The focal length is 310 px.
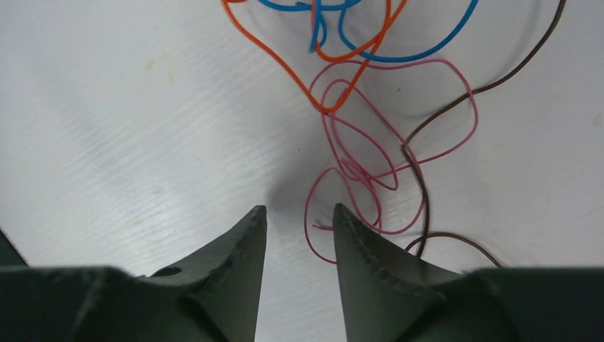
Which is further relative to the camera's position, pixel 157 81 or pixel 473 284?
pixel 157 81

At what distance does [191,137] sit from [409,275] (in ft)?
0.411

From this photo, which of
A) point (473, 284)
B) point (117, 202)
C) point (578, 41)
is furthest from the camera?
point (117, 202)

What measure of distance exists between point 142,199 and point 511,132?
0.187 metres

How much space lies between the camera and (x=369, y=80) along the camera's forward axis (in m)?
0.139

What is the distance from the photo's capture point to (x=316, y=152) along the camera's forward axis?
150 mm

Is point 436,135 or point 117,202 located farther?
point 117,202

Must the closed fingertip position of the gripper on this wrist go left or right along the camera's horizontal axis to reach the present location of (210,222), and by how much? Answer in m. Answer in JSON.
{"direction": "left", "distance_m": 0.049}

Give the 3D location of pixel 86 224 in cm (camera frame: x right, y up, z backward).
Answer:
(-12.5, -3.0, -17.7)

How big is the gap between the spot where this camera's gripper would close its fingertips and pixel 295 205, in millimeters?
10

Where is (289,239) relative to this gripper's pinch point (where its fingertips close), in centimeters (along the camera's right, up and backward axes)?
(-0.6, -1.7, -1.5)

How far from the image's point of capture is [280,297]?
175 mm

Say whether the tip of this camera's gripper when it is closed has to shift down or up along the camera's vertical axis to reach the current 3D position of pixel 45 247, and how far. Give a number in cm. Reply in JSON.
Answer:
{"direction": "down", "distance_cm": 2.7}

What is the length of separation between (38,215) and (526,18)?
0.268 meters

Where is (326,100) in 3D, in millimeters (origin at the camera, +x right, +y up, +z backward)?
(11, 34, -143)

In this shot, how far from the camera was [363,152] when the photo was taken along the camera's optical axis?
0.148 meters

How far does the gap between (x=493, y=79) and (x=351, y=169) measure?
0.073 meters

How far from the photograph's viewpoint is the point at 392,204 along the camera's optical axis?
0.153 meters

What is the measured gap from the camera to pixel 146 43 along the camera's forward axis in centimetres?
14.5

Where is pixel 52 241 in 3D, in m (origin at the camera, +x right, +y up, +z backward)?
(-0.150, -0.041, -0.183)

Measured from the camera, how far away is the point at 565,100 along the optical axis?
0.432 ft

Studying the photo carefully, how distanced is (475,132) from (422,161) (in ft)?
0.087

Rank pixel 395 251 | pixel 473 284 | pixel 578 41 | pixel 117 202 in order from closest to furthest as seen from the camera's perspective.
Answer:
pixel 473 284, pixel 395 251, pixel 578 41, pixel 117 202

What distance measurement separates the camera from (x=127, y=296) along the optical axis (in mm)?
36

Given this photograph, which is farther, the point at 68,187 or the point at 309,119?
the point at 68,187

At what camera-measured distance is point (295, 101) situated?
145 mm
